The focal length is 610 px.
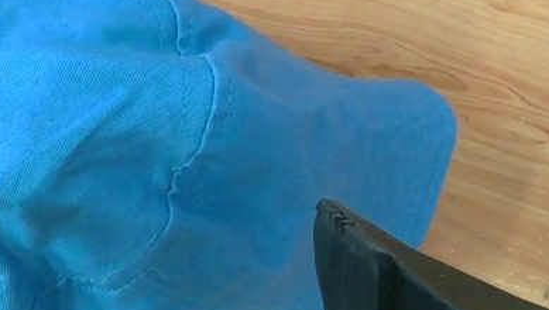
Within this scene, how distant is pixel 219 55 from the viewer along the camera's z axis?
0.569ft

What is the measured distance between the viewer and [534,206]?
1.175ft

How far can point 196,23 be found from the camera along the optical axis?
17.9 cm

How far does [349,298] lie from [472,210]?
255 millimetres

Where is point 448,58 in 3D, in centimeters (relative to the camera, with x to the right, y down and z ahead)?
(10.2, -5.8, 38.4)

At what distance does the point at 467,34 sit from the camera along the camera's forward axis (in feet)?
1.264

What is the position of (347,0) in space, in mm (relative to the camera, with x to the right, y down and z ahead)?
(46, -101, 403)

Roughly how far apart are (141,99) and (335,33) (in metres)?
0.263

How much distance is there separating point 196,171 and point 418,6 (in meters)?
0.271

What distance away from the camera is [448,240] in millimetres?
361

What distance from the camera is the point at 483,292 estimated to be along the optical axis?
0.319ft

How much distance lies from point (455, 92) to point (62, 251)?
11.00 inches

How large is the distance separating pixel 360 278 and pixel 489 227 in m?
0.262

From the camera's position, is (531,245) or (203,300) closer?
(203,300)

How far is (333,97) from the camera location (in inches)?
8.47

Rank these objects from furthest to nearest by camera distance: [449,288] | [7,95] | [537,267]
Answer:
[537,267]
[7,95]
[449,288]

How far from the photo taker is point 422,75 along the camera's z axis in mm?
385

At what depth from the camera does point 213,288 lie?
18.6 centimetres

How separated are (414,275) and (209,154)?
0.079 meters

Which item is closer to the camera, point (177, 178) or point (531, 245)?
point (177, 178)

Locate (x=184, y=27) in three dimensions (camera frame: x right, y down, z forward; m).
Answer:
(-0.027, -0.038, 0.176)

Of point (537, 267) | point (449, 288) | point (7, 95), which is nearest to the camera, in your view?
point (449, 288)

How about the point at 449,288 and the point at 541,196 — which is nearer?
the point at 449,288
